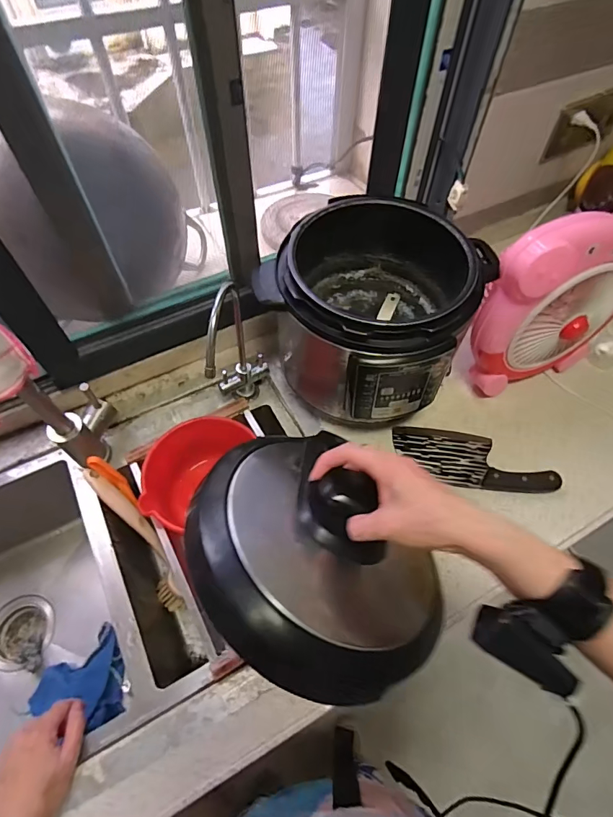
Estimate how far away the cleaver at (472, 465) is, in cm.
66.8
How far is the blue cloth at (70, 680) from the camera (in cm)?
64.3
